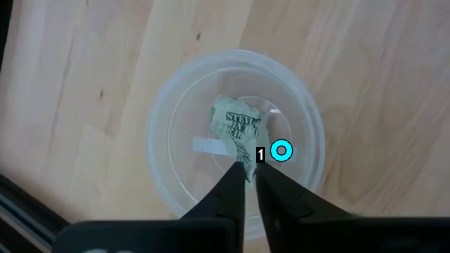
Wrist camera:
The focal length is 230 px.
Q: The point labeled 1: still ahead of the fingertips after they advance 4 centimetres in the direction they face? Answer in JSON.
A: {"result": true}
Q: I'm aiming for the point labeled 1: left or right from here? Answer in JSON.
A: {"result": "right"}
